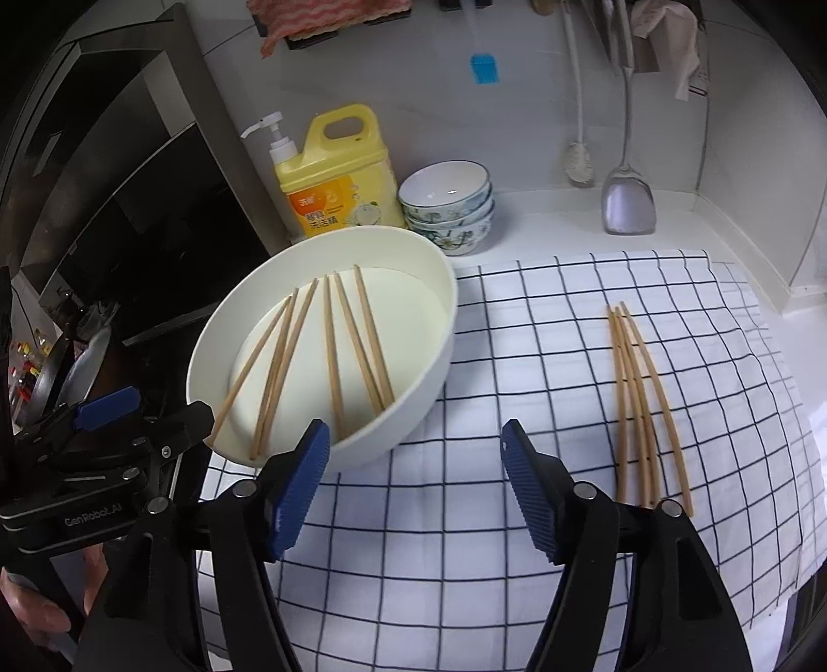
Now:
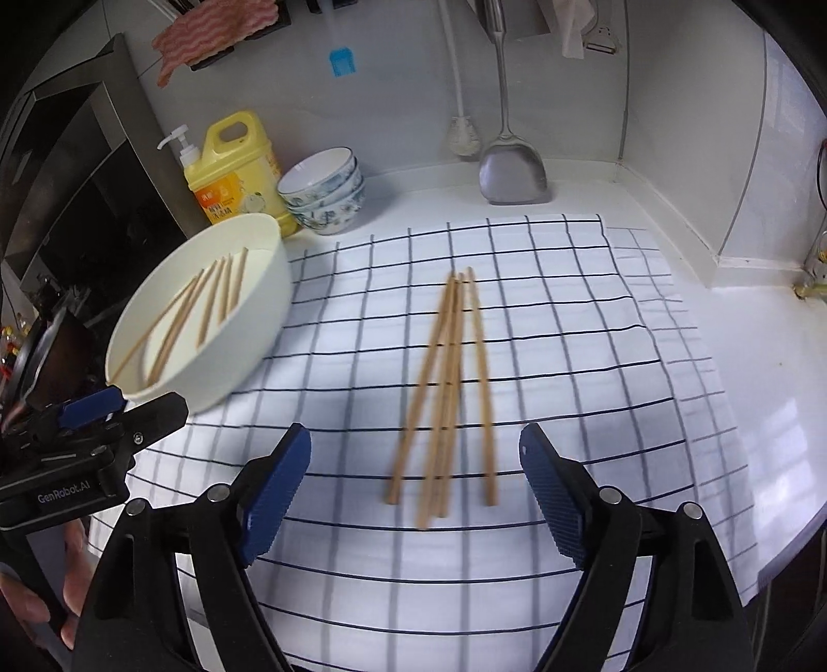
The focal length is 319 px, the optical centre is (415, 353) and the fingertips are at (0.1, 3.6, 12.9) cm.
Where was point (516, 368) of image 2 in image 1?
[683, 399]
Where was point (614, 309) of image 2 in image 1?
[732, 340]
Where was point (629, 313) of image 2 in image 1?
[742, 343]
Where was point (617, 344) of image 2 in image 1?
[740, 372]
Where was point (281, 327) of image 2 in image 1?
[449, 362]
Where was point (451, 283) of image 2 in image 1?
[612, 317]
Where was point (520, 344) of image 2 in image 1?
[680, 377]
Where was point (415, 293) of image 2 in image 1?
[583, 327]
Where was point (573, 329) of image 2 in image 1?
[711, 360]
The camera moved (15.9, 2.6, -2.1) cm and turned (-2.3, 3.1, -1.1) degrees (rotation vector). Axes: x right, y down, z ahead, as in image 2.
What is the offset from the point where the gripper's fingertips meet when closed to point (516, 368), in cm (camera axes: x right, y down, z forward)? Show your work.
In image 1: (683, 399)
Lens distortion: too large to triangulate
Depth by eye ≈ 25.8 cm
Right of the camera ≈ 8.5 cm
Down from the camera ≈ 1.3 cm
Offset = (right, down, depth) - fingertips = (8.5, 1.3, 25.8) - (0.1, 3.6, 12.9) = (8.4, -2.3, 12.9) cm
Between the fingers? no
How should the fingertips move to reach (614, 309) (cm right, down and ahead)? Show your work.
In image 1: (732, 340)
Lens distortion: too large to triangulate
Depth by eye ≈ 26.8 cm
Right of the camera ≈ 19.7 cm
Down from the camera ≈ -4.3 cm
Offset = (right, down, depth) - fingertips = (19.7, -4.3, 26.8) - (0.1, 3.6, 12.9) = (19.6, -7.9, 13.9) cm
Between the fingers? no
